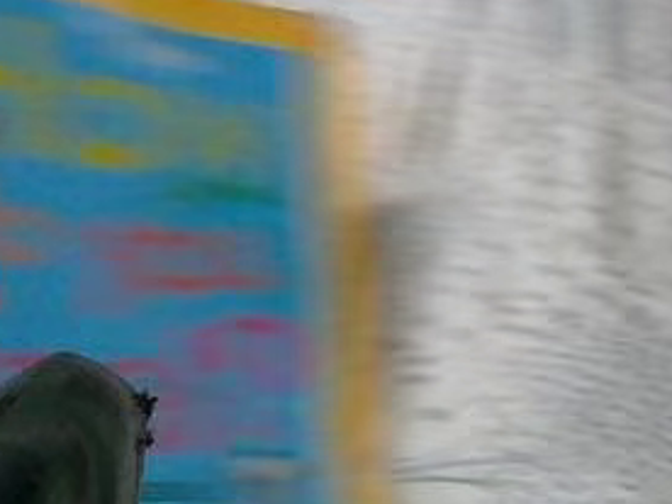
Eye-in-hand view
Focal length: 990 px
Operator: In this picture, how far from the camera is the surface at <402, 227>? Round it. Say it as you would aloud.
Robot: thirty-seven centimetres
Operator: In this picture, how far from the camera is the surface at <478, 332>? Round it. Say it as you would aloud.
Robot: thirty-one centimetres
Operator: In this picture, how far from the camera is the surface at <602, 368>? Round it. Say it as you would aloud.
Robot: twenty-nine centimetres
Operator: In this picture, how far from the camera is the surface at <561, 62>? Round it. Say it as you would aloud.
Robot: forty-five centimetres
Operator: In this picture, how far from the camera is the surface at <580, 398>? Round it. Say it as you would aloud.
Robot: twenty-eight centimetres
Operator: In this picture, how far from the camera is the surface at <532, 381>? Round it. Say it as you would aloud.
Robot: twenty-nine centimetres
